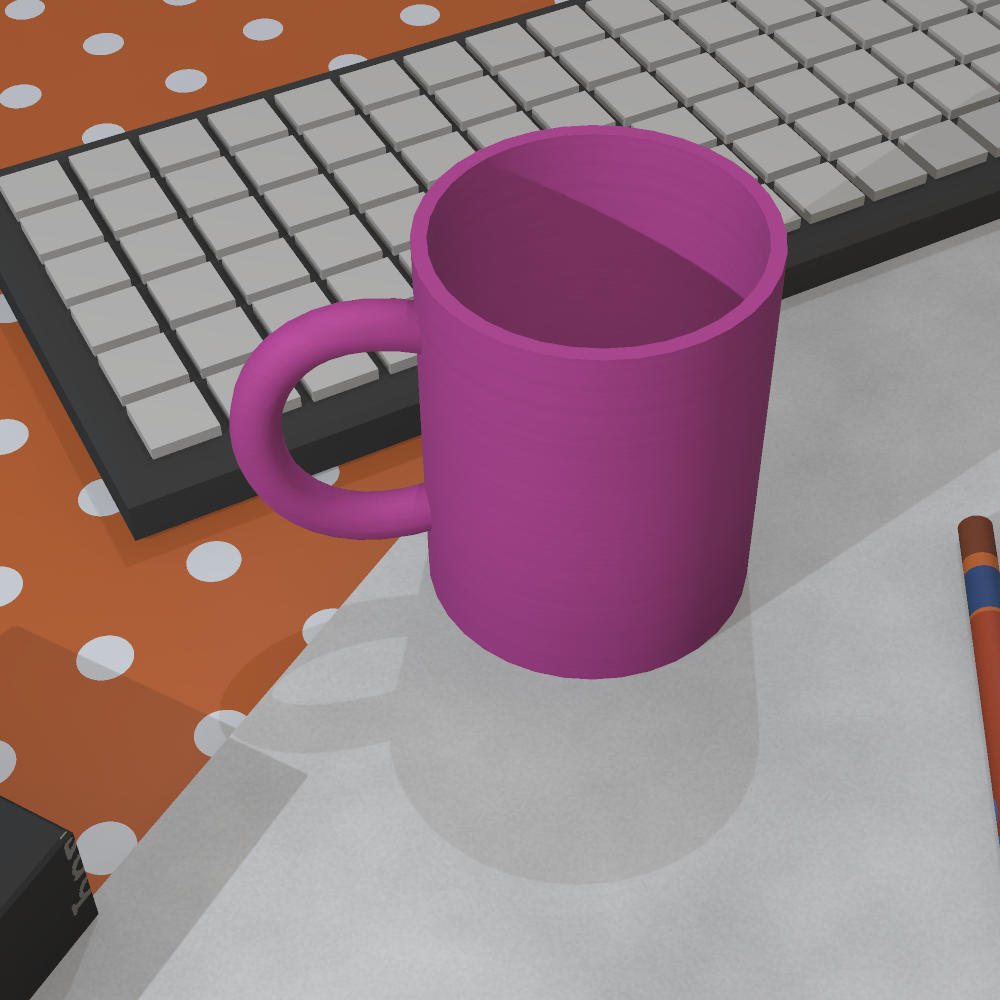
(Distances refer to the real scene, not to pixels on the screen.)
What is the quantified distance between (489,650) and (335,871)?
0.193 feet

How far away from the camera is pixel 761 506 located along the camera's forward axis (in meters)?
0.405

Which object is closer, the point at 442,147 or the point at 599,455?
the point at 599,455

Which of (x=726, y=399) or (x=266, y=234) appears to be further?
(x=266, y=234)

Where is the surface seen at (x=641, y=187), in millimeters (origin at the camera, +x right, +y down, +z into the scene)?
(28, -61, 362)

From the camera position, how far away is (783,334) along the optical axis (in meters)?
0.444

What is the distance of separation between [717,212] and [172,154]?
0.575 feet

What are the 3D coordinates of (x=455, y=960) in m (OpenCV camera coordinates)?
(-0.008, 0.082, 0.329)

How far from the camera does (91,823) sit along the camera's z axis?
352 mm

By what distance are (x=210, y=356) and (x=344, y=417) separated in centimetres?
3.6

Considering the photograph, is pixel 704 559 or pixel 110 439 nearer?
pixel 704 559

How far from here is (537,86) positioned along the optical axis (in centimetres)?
49.2

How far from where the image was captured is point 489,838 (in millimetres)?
346

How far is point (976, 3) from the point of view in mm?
518

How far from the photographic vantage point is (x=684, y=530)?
346 mm

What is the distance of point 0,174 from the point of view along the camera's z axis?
473 millimetres

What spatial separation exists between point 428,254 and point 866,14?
22.8 centimetres
